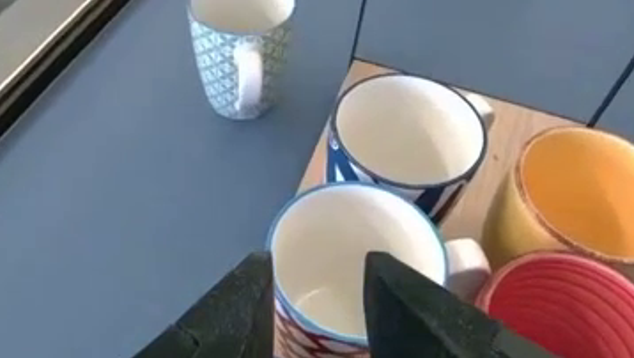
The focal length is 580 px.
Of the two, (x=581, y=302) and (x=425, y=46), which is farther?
(x=425, y=46)

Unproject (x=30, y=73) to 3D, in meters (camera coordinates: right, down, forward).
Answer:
(-0.262, -0.097, 0.502)

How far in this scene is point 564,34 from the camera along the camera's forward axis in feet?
2.009

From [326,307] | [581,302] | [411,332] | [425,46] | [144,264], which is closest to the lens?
[411,332]

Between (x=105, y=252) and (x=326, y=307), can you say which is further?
(x=105, y=252)

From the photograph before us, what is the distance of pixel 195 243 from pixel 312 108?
0.169 metres

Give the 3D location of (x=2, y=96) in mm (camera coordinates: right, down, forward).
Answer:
(-277, -73, 480)

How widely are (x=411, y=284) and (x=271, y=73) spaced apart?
1.288 ft

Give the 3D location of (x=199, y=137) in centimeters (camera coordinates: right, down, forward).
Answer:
(-10.3, -3.6, 49.1)

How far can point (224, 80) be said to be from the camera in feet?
1.504

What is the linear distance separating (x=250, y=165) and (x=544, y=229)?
25.4cm

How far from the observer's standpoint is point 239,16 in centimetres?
47.5

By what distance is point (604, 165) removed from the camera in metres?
0.335

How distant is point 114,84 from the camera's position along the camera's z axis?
518 millimetres

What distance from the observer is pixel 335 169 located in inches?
12.49

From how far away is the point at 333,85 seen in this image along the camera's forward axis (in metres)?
0.541

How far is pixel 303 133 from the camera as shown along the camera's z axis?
504 millimetres

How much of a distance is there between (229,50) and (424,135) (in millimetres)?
172

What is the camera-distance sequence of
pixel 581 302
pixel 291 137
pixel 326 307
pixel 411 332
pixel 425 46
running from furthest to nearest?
1. pixel 425 46
2. pixel 291 137
3. pixel 326 307
4. pixel 581 302
5. pixel 411 332

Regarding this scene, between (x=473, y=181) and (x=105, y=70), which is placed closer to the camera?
(x=473, y=181)

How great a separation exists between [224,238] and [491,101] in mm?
246

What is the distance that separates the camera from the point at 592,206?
34.5 centimetres

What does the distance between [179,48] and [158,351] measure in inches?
20.58
